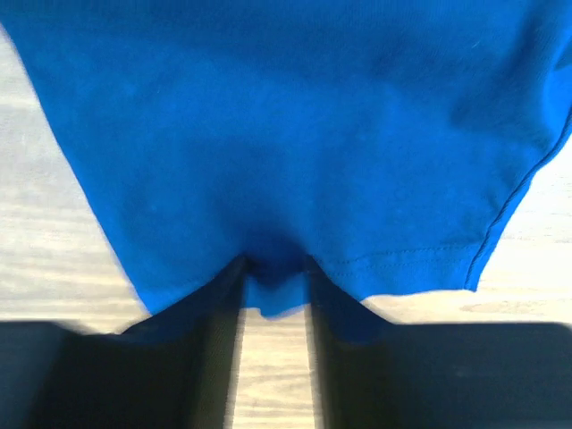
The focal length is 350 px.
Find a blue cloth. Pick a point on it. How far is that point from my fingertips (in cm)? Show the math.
Where the fingertips would meet: at (273, 262), depth ≈ 14.9 cm
Blue cloth: at (372, 138), depth ≈ 12.5 cm
Ahead = object depth - fingertip depth = 12.5 - 14.9 = -2.4 cm
Right of the fingertips ≈ 3.6 cm
Down from the fingertips ≈ -4.8 cm
Distance = √(ahead² + right² + down²) = √((-2.4)² + 3.6² + (-4.8)²) = 6.5 cm
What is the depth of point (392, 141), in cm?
12.6
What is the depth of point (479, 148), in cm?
13.0
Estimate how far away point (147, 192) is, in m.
0.13
